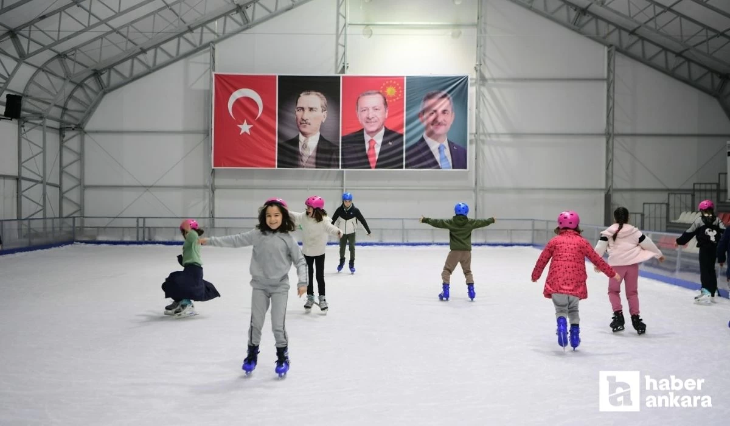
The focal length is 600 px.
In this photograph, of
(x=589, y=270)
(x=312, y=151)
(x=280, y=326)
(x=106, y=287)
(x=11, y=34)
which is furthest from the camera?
(x=312, y=151)

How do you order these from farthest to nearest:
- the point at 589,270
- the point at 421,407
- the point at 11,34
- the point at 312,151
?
the point at 312,151 → the point at 11,34 → the point at 589,270 → the point at 421,407

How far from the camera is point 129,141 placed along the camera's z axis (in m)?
22.5

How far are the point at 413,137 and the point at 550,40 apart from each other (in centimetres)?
645

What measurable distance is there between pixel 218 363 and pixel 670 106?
2192 centimetres

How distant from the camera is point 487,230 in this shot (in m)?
21.1

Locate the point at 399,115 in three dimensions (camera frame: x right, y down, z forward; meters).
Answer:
(1.23, -3.50, 21.48)

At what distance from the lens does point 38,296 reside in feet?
29.9

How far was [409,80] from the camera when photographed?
21469 mm

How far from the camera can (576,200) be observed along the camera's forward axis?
880 inches

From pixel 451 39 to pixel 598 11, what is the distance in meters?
5.26

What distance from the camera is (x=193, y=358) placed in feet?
18.2

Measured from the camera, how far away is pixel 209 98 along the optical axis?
22172mm

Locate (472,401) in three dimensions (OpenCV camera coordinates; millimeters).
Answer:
(783, 1369, 4340)

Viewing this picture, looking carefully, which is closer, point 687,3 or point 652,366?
point 652,366

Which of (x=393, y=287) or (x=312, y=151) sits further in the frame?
(x=312, y=151)

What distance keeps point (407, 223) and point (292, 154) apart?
4777 millimetres

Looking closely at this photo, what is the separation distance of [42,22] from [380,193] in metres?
12.0

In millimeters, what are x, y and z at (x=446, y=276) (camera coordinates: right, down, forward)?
(1212, 949, 8938)

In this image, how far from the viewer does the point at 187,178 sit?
73.4 feet

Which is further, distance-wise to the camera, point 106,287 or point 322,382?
point 106,287

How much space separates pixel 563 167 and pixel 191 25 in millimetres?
14565

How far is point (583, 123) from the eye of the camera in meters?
22.3
